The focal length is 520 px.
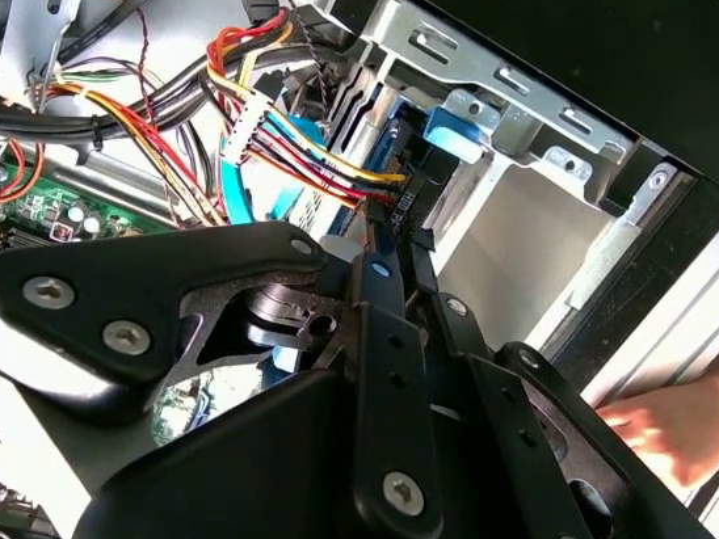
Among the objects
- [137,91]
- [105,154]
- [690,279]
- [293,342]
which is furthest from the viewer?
[690,279]

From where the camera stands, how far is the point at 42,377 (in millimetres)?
65

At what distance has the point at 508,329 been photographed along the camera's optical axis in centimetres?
22.0

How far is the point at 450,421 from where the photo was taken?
9.2 centimetres

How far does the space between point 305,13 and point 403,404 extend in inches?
7.46

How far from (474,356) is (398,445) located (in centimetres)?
3.7

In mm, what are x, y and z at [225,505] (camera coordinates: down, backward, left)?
(28, -60, 16)

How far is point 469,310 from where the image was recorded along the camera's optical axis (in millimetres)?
129

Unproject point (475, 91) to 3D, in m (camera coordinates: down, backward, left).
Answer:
(-0.050, -0.147, -0.033)

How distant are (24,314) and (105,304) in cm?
1.0

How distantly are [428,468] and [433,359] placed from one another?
0.143 ft

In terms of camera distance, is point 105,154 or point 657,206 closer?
point 657,206

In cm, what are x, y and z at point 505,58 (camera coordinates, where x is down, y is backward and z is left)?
(-5.4, -13.3, -3.7)

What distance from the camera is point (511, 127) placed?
16.0 cm

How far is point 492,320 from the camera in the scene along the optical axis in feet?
0.784

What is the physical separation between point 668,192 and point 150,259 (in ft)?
0.479

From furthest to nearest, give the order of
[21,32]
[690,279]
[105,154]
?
[690,279], [105,154], [21,32]

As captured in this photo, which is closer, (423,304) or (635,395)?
(423,304)

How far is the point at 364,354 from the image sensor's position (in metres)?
0.086

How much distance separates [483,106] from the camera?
0.147m

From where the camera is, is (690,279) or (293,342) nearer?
(293,342)

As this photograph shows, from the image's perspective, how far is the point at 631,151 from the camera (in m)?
0.149

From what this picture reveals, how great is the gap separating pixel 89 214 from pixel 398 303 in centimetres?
24.4
